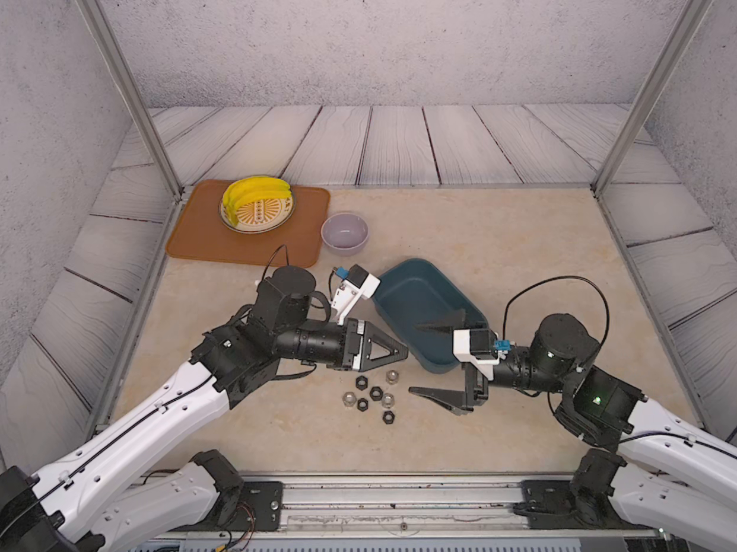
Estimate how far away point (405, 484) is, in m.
0.780
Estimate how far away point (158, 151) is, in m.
1.145
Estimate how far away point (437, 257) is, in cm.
108.6
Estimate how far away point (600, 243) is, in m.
1.115
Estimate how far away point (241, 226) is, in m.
1.122
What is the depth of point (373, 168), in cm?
122.7
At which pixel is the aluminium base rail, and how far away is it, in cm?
(477, 502), 76.1 cm
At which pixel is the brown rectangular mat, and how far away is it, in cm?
(200, 228), 113.8 cm
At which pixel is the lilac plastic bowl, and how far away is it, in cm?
(344, 233), 109.3 cm
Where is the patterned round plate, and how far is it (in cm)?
(263, 217), 115.9 cm
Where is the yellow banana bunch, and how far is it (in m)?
(242, 190), 1.151 m
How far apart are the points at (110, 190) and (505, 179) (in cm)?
99.1
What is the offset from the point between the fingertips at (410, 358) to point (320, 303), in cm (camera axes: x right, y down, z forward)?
-11.9, -9.1, -7.8
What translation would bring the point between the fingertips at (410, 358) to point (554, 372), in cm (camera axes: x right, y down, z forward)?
16.8, -0.7, -7.8
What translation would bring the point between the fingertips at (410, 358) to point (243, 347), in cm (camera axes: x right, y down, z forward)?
-21.1, -4.0, -8.7
